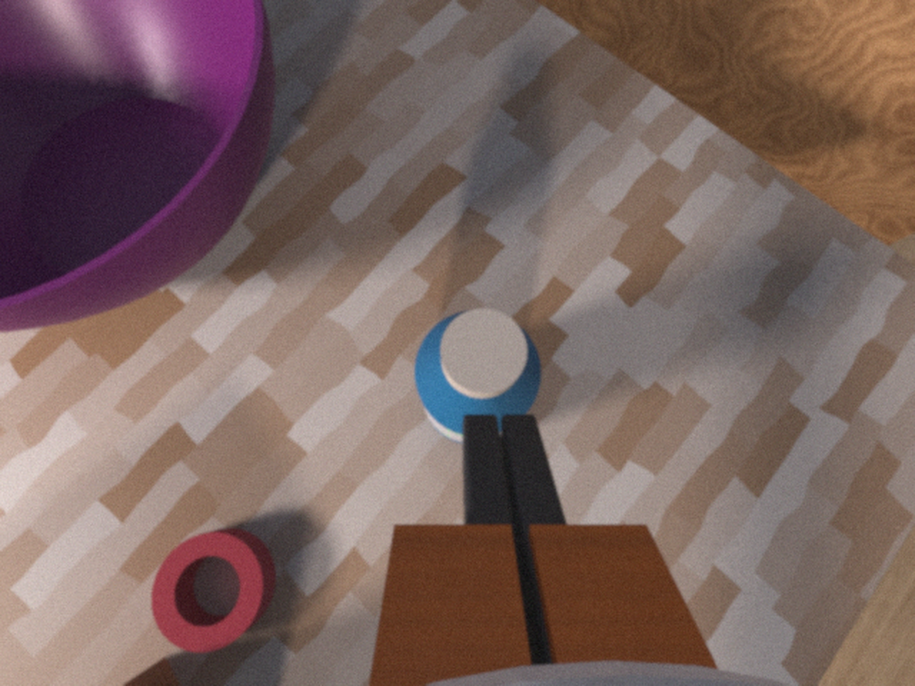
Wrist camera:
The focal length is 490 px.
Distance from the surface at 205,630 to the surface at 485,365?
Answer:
198 mm
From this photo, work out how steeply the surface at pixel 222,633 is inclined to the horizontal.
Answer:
0°
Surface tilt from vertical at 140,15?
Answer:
34°
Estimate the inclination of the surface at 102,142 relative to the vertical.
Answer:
90°
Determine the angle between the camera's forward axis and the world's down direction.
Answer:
14°
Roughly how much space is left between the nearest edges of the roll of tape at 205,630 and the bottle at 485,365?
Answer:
109 mm
